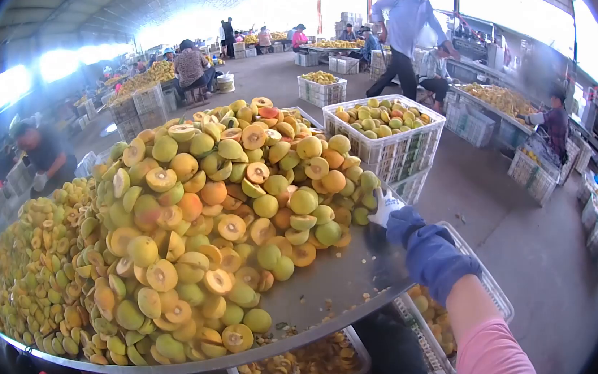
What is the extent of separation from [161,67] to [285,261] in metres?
3.824

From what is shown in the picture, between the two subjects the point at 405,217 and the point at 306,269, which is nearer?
the point at 405,217

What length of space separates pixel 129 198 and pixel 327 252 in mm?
506

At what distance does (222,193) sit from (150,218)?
174mm

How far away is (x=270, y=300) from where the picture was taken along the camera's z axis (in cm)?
47.9

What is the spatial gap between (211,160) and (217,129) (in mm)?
82

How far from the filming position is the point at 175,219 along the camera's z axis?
407 millimetres

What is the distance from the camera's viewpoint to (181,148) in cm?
48.3

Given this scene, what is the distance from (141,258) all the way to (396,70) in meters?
2.113

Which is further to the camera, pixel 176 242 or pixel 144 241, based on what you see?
pixel 176 242

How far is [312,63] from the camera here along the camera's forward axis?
173.48 inches

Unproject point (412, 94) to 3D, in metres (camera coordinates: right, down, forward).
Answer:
(1.010, -0.816, 1.660)

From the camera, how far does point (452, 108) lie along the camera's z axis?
1837mm

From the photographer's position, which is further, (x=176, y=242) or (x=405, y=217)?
(x=405, y=217)

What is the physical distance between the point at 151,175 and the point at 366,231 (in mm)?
587

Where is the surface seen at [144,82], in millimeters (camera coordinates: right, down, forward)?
(-2455, -1654, 2614)

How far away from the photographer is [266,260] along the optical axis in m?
0.488

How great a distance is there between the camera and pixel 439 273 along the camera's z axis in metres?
0.297

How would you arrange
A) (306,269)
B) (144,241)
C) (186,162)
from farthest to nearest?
(306,269)
(186,162)
(144,241)

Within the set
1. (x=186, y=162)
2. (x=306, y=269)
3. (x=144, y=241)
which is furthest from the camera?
(x=306, y=269)

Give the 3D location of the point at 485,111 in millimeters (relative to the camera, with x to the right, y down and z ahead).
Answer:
(1926, -771, 1590)

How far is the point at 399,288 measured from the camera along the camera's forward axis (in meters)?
0.442

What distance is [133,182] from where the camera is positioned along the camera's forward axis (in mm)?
383
